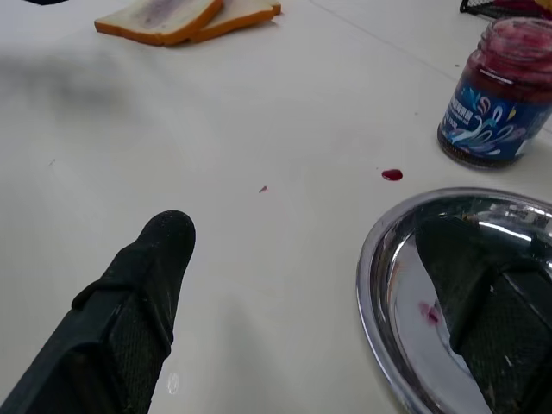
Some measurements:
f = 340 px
The photo places the spot at column 150, row 129 at a depth of 10.5 inches.
The photo places the spot at column 275, row 206 at a depth of 8.4 inches.
The photo places the spot at column 475, row 69 at a depth of 8.1 inches.
The photo places the spot at column 379, row 227 at a depth of 7.3 inches.
